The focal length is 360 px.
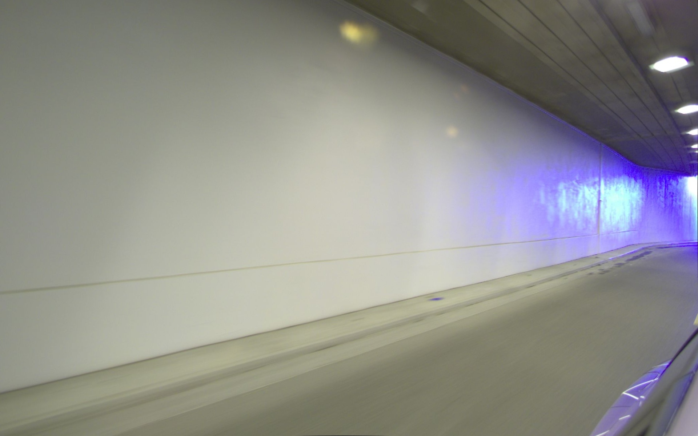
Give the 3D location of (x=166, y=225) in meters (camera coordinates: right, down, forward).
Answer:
(-1.77, 0.11, 3.60)

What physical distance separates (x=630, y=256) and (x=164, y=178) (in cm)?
1643

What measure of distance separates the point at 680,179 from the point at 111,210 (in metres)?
30.2

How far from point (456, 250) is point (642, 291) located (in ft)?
12.9

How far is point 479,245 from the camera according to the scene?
25.0 feet

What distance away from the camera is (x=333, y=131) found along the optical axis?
5.01 m

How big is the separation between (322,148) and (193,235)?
6.57 feet

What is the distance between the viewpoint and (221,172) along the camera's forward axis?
3.97 meters

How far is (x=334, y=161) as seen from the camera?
5.04m

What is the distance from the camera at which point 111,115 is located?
331 cm

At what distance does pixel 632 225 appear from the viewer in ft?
62.3

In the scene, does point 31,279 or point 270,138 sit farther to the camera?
point 270,138

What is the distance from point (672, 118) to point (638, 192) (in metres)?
11.4

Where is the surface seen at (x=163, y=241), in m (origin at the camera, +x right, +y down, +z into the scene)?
(-1.80, 0.26, 3.59)

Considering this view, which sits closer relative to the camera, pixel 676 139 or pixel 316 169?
pixel 316 169

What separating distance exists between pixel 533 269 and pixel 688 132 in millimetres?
9471

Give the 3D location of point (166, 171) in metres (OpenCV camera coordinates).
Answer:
(-1.78, -0.41, 3.60)

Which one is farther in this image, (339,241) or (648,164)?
(648,164)

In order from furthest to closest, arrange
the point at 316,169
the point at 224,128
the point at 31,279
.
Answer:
1. the point at 316,169
2. the point at 224,128
3. the point at 31,279

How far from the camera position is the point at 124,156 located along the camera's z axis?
337cm

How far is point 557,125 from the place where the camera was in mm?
10585

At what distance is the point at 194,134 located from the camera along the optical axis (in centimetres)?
377

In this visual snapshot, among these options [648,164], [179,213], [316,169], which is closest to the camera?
[179,213]
